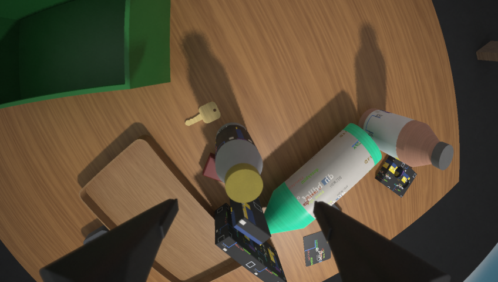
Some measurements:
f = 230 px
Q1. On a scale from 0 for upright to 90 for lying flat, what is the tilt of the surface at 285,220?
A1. 56 degrees

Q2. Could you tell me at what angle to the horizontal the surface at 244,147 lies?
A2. 71 degrees

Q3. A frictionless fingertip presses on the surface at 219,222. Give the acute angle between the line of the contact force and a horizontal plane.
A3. 0 degrees

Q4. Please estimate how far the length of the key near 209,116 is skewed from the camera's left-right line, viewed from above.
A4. 23 degrees

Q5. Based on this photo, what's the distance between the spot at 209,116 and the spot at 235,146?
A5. 4 inches

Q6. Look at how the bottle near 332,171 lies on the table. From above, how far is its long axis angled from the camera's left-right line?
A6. 41 degrees

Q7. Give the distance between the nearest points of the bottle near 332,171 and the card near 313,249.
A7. 3 inches

